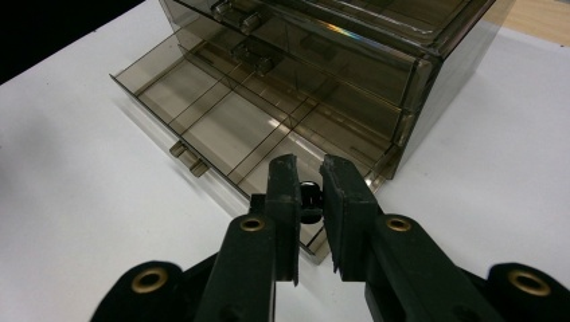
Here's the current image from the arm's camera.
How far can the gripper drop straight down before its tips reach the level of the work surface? About 8.3 cm.
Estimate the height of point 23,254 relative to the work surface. About 0.0 cm.
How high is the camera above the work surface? About 18.3 cm.
